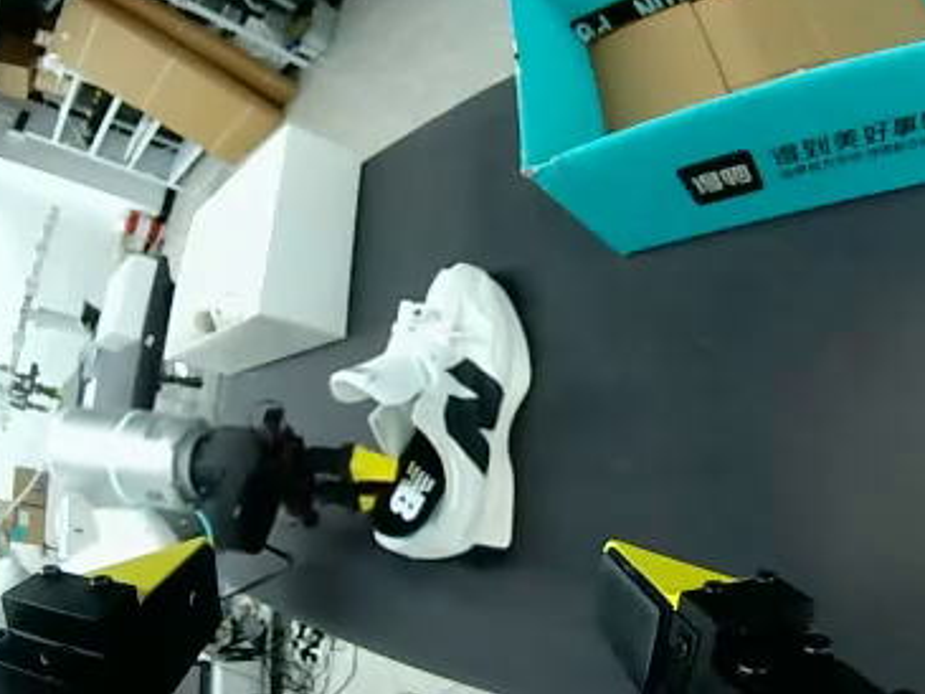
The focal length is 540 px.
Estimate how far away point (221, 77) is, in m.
3.033
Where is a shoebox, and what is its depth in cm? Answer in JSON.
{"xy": [794, 31], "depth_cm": 33.3}
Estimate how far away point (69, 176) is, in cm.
418.3
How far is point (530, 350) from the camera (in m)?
0.512
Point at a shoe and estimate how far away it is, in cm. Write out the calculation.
Pixel: (449, 378)
Opposite edges: (410, 301), (483, 546)
Size in the image = √((483 - 410)² + (546 - 301)²) = 256 px
Actual size ≈ 24.1 cm
Distance = focal length × actual size / size in the image = 540 × 24.1 / 256 = 50.8 cm
